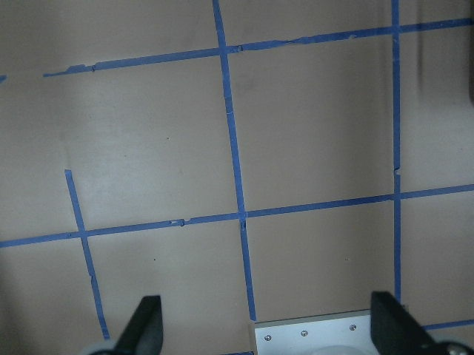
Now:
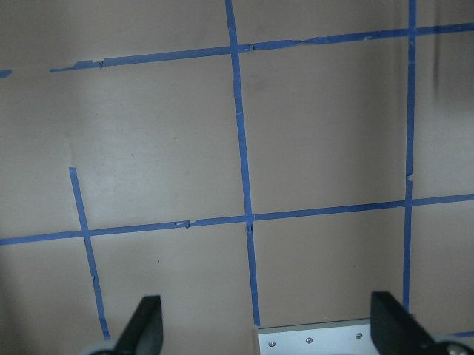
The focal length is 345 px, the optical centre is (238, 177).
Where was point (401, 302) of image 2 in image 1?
[394, 294]
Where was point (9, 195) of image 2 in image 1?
[7, 198]
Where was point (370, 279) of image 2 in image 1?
[362, 271]
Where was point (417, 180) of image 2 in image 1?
[405, 174]
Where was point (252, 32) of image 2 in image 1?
[240, 34]
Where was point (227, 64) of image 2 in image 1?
[216, 65]
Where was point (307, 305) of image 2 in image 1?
[301, 298]
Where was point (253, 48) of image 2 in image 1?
[241, 49]
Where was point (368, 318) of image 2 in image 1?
[363, 312]
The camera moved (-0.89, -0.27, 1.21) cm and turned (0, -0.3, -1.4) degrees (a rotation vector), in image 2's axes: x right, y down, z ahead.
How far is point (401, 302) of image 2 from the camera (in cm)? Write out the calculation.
Same point in image 1: (394, 294)
Lens distortion: small
Corrected for the turn = (394, 294) rotated by (0, 0.3, 1.4) degrees = (393, 298)
Disparity in x = 393 - 401 = -8 px, too small to triangulate
Estimated depth ≈ 55.5 cm
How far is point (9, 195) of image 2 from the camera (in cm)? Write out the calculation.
Same point in image 1: (7, 198)
Lens distortion: small
Corrected for the turn = (7, 198) rotated by (0, 0.3, 1.4) degrees = (9, 192)
Disparity in y = 192 - 195 = -3 px, too small to triangulate
Estimated depth ≈ 50.6 cm
